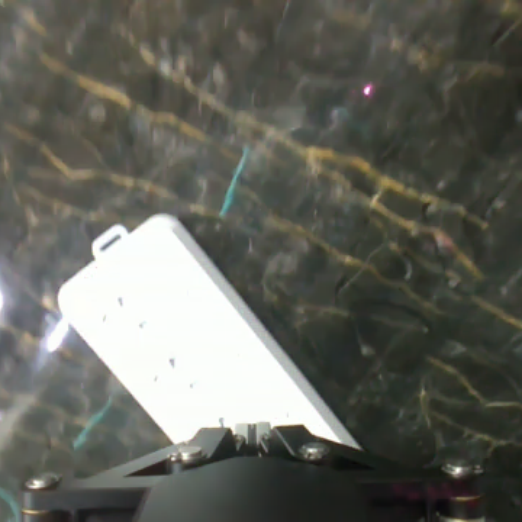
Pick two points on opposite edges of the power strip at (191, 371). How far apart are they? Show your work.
Real size ~ 7.6 cm
Edges: (144, 410), (256, 320)
Apparent size = sqrt((256 - 144)**2 + (410 - 320)**2) = 144 px
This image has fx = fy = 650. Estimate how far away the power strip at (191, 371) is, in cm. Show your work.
Distance from the camera = focal length * real size / apparent size = 650 * 7.6 / 144 = 34.3 cm
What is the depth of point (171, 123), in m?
0.341
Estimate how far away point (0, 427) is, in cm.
38.9
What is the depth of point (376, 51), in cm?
32.5
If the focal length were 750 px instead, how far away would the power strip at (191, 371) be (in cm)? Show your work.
Distance from the camera = focal length * real size / apparent size = 750 * 7.6 / 144 = 39.6 cm
